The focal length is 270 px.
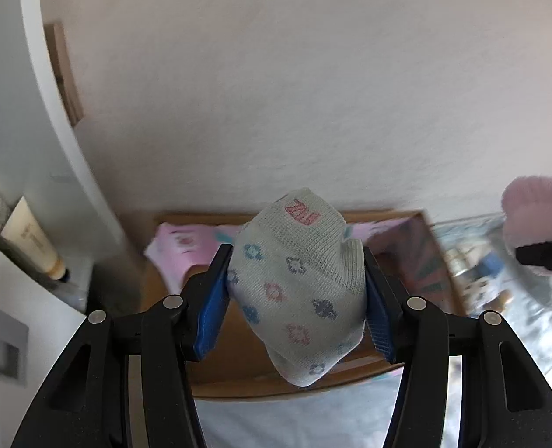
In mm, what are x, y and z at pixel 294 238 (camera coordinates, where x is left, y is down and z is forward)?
(-7, 5, 98)

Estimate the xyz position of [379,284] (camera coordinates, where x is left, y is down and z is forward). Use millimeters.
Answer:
(-35, 21, 85)

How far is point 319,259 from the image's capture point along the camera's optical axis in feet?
0.30

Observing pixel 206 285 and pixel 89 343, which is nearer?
pixel 89 343

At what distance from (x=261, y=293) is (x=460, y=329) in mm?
67

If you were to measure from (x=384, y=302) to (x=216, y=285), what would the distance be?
56mm

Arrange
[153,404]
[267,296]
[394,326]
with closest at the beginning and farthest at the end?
1. [153,404]
2. [394,326]
3. [267,296]

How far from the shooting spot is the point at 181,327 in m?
0.07

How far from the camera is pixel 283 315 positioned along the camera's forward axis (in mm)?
90

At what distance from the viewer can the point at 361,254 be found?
99 millimetres

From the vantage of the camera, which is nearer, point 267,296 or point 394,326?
point 394,326

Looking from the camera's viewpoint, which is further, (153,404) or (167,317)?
(167,317)

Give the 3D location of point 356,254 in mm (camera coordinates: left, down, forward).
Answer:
(-30, 12, 98)

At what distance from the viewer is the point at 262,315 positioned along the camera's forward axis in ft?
0.30

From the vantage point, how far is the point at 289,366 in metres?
0.10

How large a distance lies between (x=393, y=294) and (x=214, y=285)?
6.0 cm

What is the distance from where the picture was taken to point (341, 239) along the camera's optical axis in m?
0.10

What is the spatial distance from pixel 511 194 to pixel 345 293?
31.3cm

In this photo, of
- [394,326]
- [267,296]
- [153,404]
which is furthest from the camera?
[267,296]

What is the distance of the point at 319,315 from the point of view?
0.09 m

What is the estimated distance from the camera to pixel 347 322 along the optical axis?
0.284 feet
